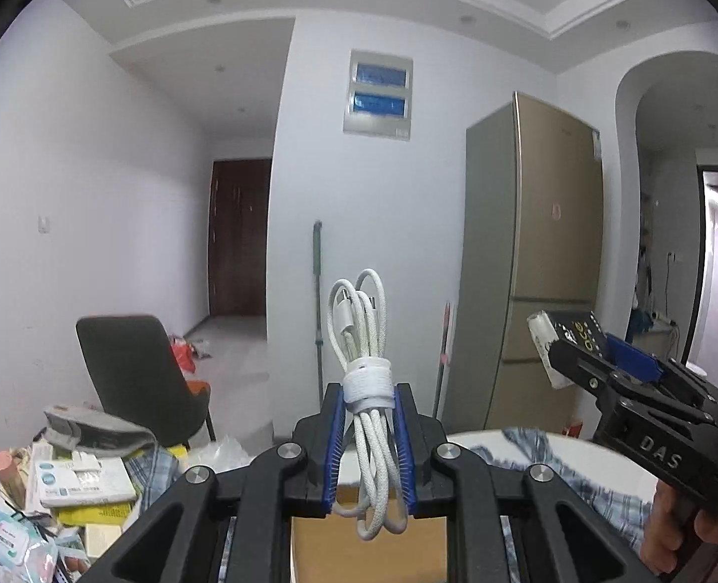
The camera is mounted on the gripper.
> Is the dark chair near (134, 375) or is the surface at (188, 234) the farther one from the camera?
surface at (188, 234)
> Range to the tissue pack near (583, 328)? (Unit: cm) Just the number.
16.2
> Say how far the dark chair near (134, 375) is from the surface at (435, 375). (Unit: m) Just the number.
1.403
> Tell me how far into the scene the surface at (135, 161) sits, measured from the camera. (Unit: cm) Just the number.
179.9
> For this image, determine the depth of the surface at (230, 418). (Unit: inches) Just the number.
69.9
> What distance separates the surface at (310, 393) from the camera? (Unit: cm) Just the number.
149.3
